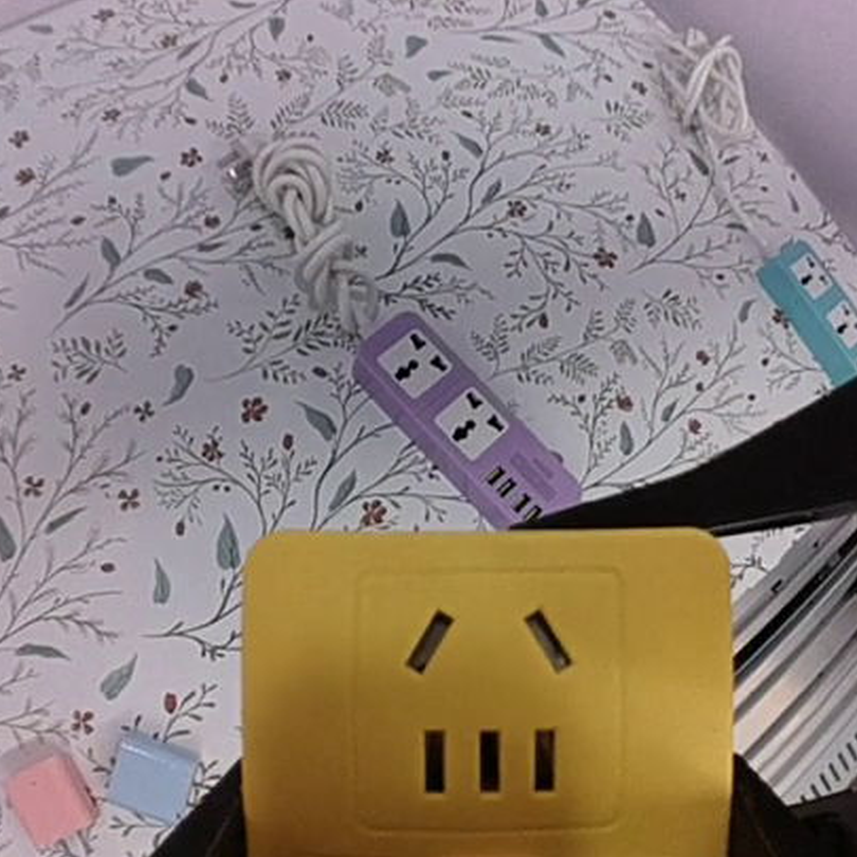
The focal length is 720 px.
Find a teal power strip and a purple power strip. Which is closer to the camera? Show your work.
Teal power strip: pixel (796, 278), depth ≈ 53.9 cm
Purple power strip: pixel (411, 373), depth ≈ 42.6 cm
Compare the depths: 42.6 < 53.9
Closer: purple power strip
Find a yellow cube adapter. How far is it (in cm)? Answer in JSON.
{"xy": [489, 714], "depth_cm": 7.9}
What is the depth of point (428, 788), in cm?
7.6
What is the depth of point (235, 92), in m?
0.492
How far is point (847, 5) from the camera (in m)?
0.544
